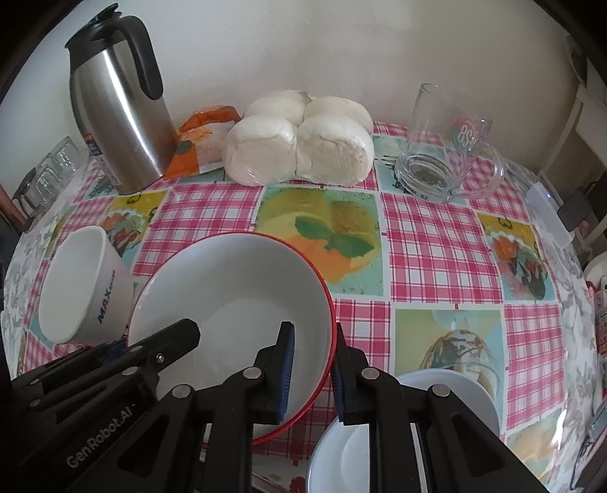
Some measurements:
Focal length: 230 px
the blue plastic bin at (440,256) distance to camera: blue plastic bin not visible
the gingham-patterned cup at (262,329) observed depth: no gingham-patterned cup in view
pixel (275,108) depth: 0.194 metres
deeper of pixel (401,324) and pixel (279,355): pixel (401,324)
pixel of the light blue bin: not visible
